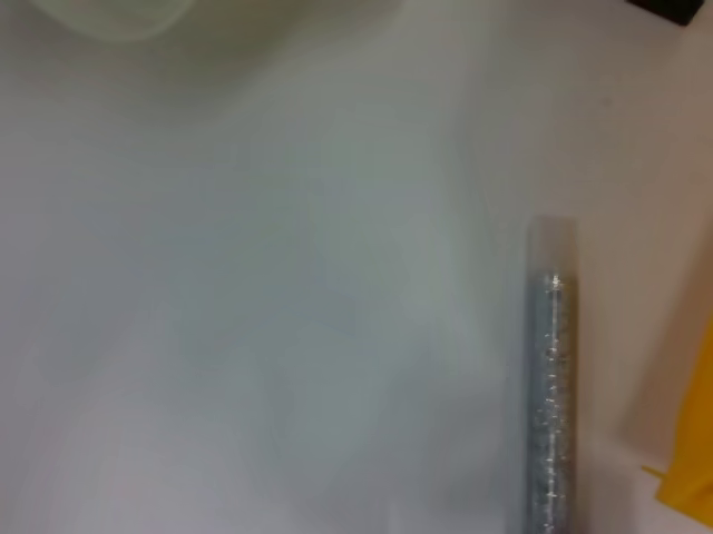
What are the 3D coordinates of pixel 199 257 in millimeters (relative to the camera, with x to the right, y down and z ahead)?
(-54, -4, 225)

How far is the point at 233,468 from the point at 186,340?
44 millimetres

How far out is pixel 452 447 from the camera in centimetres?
20.6

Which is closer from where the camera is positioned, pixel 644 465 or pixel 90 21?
pixel 644 465

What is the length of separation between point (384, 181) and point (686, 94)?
0.098 metres

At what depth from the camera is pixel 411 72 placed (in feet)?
0.740

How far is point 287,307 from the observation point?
0.718 feet

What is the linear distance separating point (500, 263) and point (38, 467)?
163 millimetres

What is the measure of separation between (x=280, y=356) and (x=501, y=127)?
103 mm

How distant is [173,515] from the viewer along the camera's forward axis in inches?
8.39

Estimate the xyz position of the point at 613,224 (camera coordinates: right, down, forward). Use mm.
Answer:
(77, -14, 211)

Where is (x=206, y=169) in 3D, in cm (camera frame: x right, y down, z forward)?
(-5.3, -3.4, 22.9)

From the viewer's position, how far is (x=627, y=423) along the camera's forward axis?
20.2 cm

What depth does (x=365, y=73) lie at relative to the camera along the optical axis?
22.8 centimetres

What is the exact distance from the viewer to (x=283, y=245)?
0.222m

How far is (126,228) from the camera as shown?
0.752ft

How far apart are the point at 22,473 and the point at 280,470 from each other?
85 millimetres

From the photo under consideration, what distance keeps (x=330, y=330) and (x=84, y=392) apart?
3.27 inches

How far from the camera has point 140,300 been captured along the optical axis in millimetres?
225

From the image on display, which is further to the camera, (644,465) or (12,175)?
(12,175)
